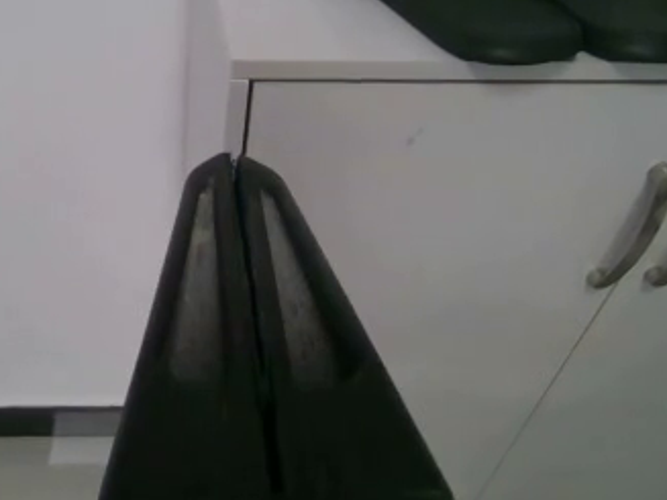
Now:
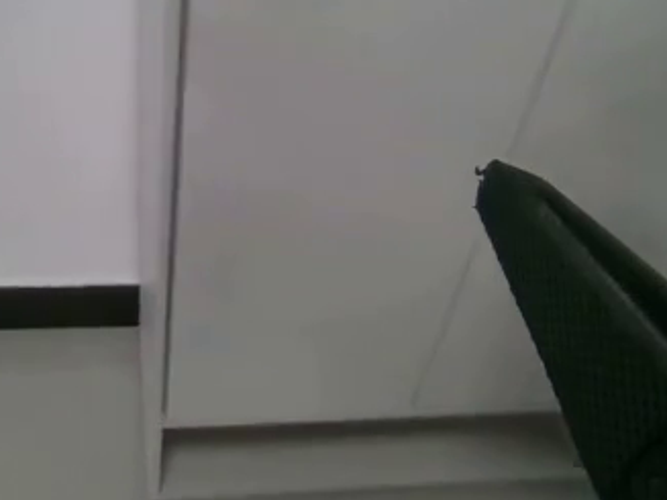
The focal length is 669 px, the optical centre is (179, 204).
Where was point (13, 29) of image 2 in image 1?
[62, 219]
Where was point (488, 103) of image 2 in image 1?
[496, 404]
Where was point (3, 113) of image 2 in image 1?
[53, 279]
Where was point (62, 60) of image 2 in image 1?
[107, 241]
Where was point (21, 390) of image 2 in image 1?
[71, 498]
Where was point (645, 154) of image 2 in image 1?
[641, 425]
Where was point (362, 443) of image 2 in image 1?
out of view
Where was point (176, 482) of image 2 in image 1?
out of view
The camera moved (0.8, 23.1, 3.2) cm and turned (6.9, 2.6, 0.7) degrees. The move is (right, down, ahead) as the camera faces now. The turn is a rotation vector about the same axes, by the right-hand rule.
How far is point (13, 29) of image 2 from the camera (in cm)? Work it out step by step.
In image 1: (62, 219)
Lens distortion: small
With the camera's turn undone = (62, 219) rotated by (-6.9, -2.6, -0.7) degrees = (30, 302)
Parallax in y = 302 - 29 = 273 px
Pixels from centre = 302 - 204 = 98 px
Depth = (focal length * move down - pixels from centre * move ahead) / parallax = (669 * 23.1 - 98 * 3.2) / 273 = (15453.9 - 313.6) / 273 = 15140.3 / 273 = 55.5 cm
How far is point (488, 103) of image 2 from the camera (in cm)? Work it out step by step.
In image 1: (496, 404)
Lens distortion: small
With the camera's turn undone = (496, 404) rotated by (-6.9, -2.6, -0.7) degrees = (475, 486)
Parallax in y = 486 - 103 = 383 px
Pixels from centre = 486 - 204 = 282 px
Depth = (focal length * move down - pixels from centre * move ahead) / parallax = (669 * 23.1 - 282 * 3.2) / 383 = (15453.9 - 902.4) / 383 = 14551.5 / 383 = 38.0 cm
